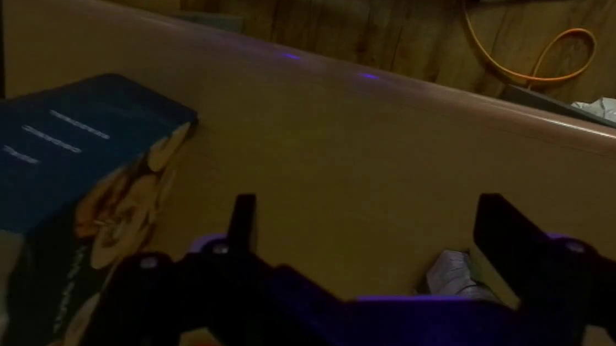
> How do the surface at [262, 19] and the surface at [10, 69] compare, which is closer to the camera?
the surface at [10, 69]
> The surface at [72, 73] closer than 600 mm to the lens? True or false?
true
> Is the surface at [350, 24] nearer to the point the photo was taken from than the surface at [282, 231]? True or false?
false
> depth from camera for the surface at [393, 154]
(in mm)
449 mm
